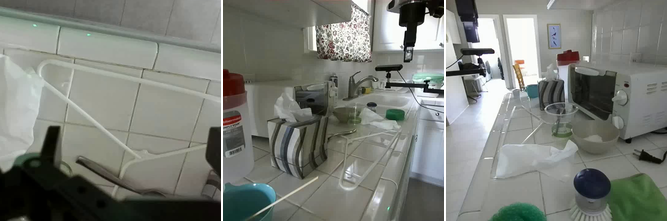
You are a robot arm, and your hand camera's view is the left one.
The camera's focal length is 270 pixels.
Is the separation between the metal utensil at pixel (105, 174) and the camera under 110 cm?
Yes.

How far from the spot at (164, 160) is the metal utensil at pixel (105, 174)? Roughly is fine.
~11 cm.

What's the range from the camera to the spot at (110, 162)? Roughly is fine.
~49 cm.

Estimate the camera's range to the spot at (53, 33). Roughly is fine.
~41 cm.

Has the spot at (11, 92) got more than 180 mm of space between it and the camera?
Yes.

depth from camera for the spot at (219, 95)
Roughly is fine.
~47 cm.

